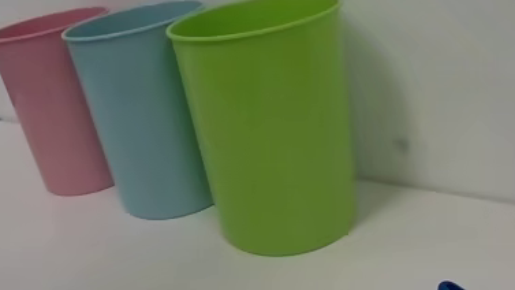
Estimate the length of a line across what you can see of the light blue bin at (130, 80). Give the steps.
Actual size ≈ 26.0 cm
Opposite edges: (131, 9), (142, 216)
Size in the image = √((142 - 131)² + (216 - 9)²) = 207 px
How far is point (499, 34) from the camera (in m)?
0.478
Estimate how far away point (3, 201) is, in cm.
76.2
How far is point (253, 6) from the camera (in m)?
0.573
